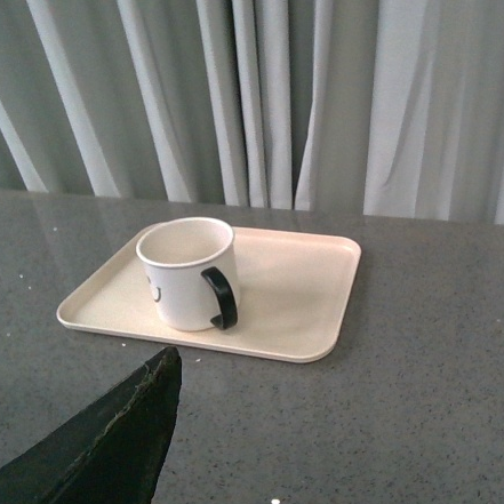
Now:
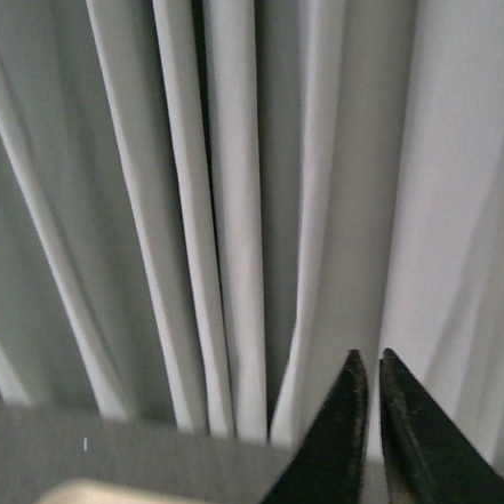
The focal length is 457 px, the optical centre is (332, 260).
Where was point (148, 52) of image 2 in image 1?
out of view
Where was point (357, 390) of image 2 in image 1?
on the gripper
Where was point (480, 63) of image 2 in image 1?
out of view
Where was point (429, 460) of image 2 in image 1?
on the gripper
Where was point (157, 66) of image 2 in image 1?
out of view
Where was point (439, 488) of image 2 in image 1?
on the gripper
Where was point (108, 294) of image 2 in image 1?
[178, 96]
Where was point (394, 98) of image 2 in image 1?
out of view
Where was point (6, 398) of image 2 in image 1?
[101, 193]
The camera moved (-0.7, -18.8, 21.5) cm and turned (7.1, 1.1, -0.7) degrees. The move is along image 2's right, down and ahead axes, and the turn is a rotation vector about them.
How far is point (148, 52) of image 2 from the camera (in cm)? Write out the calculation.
In image 1: out of view, so can't triangulate
Depth: about 31.8 cm
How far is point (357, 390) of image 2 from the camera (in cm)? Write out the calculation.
In image 1: it moves with the camera, so can't triangulate
Depth: about 8.3 cm
